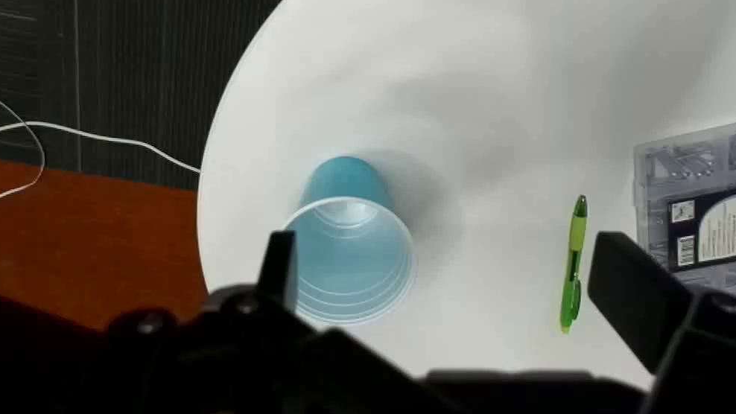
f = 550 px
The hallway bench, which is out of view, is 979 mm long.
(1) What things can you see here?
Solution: Blue cup, green pen, clear plastic case, white table, white cable, gripper jaws
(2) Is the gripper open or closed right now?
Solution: The gripper is open, with its jaws spread wide apart.
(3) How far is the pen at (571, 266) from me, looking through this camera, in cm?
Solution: 49.1 centimeters
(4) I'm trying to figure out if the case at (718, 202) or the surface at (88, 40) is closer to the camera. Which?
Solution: the case at (718, 202)
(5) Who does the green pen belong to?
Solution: I can't tell from the photo who owns the pen.
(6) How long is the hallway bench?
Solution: The hallway bench is 979 mm long.
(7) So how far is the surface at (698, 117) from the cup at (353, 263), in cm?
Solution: 29.0 centimeters
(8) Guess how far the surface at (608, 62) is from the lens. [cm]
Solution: 41.6 centimeters
